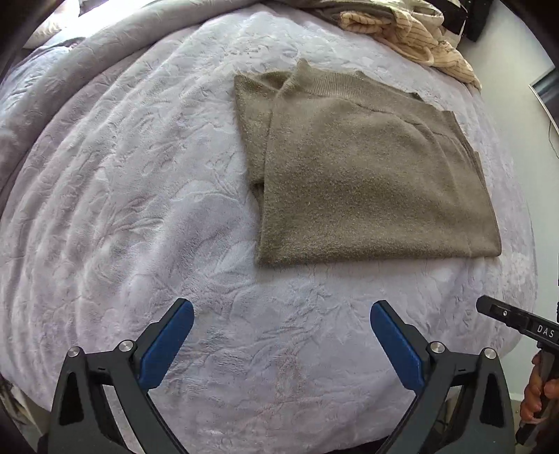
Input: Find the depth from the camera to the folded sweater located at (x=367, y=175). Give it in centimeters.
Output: 22.1
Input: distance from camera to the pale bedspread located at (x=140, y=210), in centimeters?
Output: 17.7
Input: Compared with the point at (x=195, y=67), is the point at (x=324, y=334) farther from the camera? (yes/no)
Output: No.
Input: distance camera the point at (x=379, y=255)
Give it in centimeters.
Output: 19.8
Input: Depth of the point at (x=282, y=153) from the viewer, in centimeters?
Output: 20.6
